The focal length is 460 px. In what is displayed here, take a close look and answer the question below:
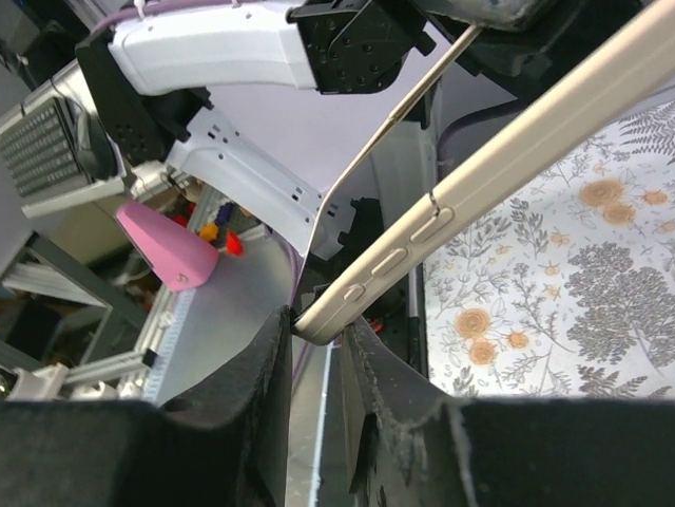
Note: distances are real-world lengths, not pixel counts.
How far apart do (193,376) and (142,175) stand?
862 millimetres

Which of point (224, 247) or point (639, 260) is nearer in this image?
point (639, 260)

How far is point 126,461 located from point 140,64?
0.405 metres

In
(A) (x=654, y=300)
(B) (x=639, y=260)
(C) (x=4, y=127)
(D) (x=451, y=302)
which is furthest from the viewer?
(C) (x=4, y=127)

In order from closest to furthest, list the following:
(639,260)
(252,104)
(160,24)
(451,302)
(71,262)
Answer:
(160,24) < (639,260) < (451,302) < (252,104) < (71,262)

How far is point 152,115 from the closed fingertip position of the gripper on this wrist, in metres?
0.340

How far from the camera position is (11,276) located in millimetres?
2150

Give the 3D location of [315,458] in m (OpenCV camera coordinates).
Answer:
(-0.005, 0.043, 0.095)

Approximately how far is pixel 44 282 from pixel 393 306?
2231 mm

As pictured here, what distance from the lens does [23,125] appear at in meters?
0.768

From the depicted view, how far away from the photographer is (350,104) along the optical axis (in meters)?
0.743

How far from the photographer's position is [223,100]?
753mm

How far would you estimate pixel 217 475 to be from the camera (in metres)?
0.030

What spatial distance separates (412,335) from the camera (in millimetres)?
554

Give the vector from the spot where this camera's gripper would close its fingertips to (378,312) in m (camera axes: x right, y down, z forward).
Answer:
(0.058, 0.055, 0.439)

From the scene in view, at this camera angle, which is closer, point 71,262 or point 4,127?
point 4,127

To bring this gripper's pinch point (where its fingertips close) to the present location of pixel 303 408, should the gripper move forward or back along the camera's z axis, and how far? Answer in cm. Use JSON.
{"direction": "back", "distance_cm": 8.0}

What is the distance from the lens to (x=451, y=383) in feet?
1.617

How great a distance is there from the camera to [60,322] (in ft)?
8.161

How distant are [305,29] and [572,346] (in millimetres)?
380

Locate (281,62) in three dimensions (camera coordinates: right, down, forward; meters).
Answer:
(-0.039, -0.131, 0.314)

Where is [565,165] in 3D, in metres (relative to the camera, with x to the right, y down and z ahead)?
(0.299, -0.115, 0.607)

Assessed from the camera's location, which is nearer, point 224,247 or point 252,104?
point 252,104

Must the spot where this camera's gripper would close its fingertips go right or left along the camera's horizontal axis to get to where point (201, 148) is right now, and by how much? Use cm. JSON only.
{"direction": "left", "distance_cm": 12.6}

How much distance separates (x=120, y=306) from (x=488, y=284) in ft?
7.205

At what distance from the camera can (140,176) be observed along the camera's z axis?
1.376 m

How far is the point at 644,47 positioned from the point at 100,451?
0.086m
